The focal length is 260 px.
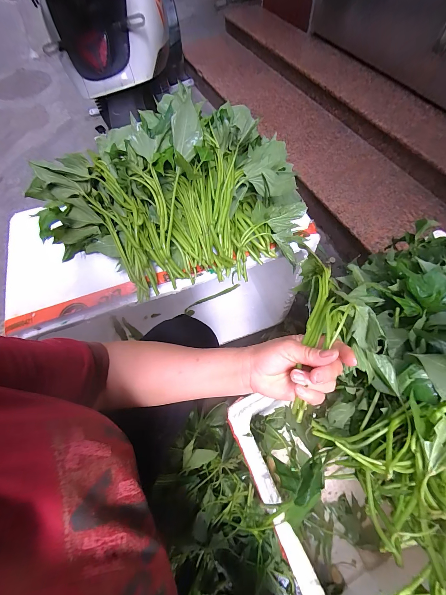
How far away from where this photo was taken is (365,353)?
333 millimetres

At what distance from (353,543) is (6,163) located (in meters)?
1.920

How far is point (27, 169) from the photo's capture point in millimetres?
1212

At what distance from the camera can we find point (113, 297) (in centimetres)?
45.7

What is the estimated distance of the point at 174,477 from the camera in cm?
65.0

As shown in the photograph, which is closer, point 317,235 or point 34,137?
point 317,235

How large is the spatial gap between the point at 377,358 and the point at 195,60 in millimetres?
1788

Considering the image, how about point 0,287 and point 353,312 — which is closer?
point 353,312

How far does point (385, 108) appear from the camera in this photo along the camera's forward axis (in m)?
1.062

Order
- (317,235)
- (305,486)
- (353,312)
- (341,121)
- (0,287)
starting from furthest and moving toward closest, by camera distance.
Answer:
1. (341,121)
2. (0,287)
3. (317,235)
4. (305,486)
5. (353,312)

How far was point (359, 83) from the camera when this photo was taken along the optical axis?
1159 millimetres

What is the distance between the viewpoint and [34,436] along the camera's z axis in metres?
0.206

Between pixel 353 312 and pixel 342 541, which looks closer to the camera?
pixel 353 312

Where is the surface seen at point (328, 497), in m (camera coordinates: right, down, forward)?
(0.255, 0.485, 0.642)

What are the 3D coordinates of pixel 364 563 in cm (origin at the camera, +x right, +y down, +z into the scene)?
(30.9, 58.1, 58.0)

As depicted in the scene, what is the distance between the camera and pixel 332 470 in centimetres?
66.9

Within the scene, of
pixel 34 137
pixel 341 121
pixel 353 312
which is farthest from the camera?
pixel 34 137

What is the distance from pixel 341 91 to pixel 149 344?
138.6cm

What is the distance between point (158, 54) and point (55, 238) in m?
0.808

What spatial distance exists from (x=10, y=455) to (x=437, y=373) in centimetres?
40.0

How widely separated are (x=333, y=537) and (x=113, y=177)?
878mm

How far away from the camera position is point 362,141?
1.101 m

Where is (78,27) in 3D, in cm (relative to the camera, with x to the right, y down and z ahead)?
(-37.9, -70.5, 69.3)
